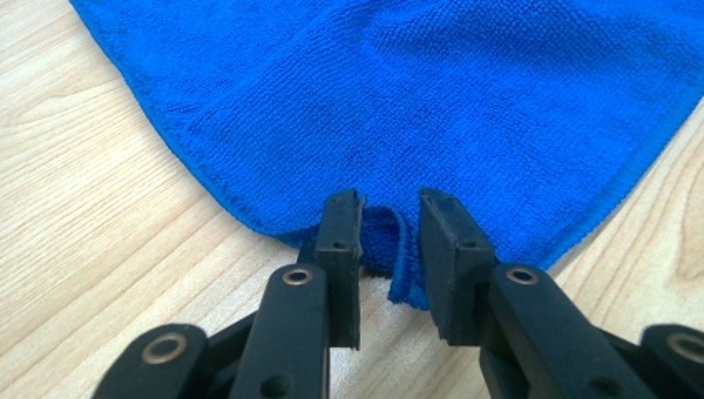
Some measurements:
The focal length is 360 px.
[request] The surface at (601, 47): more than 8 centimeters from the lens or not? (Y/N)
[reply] Y.
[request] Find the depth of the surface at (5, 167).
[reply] 16 centimeters.
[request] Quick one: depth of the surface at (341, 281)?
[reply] 8 centimeters.
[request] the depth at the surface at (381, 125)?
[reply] 13 centimeters.
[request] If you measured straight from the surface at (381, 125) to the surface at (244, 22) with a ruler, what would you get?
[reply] 10 centimeters.
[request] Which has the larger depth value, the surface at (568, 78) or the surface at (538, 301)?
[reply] The surface at (568, 78).
